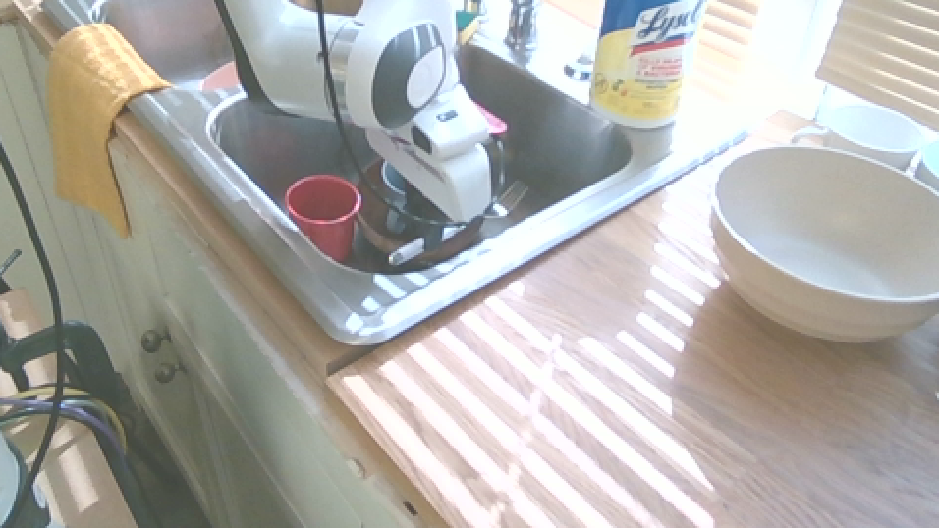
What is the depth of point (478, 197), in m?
0.759
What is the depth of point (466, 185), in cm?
74.7
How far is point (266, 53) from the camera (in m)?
0.671
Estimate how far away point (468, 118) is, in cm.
74.6
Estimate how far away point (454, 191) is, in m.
0.744
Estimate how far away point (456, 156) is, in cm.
74.4
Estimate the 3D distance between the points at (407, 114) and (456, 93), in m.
0.120
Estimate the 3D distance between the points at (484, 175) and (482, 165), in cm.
1.0
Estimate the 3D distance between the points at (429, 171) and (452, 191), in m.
0.052
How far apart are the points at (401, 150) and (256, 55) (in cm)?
22.0
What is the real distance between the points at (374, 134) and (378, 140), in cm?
0.9
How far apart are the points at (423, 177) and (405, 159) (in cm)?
3.6
